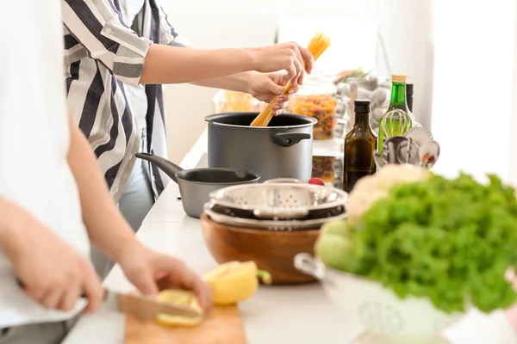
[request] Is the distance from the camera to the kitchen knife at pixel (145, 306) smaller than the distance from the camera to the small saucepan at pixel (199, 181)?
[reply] Yes.
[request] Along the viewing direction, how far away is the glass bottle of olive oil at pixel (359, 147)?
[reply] 2.36 m.
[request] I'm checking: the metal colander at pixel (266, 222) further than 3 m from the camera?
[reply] No.
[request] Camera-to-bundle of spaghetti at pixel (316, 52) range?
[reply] 2.55 m.
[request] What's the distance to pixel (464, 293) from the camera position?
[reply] 1.47 m.
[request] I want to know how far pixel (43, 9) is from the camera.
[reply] 1.67 m.
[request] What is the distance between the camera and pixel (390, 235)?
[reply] 1.46 m.
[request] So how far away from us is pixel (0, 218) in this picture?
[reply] 1.54 m.
